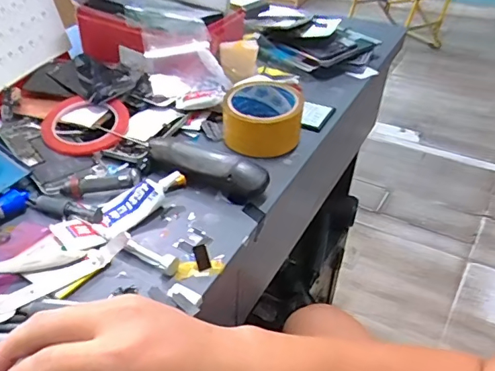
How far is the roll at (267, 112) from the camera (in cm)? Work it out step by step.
Opposite edges: (259, 76), (259, 158)
Physical size ≈ 9.9 cm
Size in the image = 158 − 76 = 82 px
Focal length ≈ 470 px
Distance = focal length × physical size ÷ size in the image = 470 × 9.9 ÷ 82 = 56.7 cm
